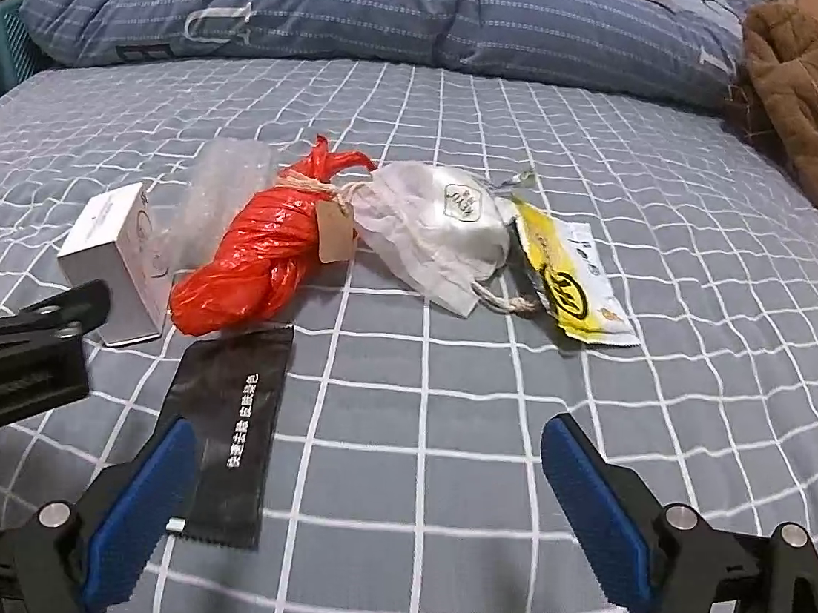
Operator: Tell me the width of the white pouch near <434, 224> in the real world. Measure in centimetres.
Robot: About 9.8 cm.
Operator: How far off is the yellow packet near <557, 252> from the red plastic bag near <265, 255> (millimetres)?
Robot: About 184 mm.
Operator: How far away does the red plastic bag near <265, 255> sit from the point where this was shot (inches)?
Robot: About 9.2 in.
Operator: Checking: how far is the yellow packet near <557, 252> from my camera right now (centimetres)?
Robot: About 28.2 cm.
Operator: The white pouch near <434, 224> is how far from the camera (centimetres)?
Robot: About 28.0 cm.
